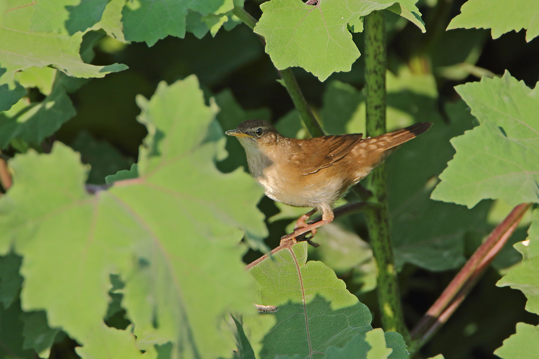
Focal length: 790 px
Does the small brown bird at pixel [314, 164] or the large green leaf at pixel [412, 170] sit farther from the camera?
the large green leaf
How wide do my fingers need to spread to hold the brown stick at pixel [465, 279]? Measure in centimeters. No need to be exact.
about 1 centimetre
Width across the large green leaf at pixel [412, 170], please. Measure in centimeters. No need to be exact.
about 16 centimetres
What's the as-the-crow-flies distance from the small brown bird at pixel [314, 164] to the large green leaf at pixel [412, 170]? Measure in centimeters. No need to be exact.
about 12 centimetres
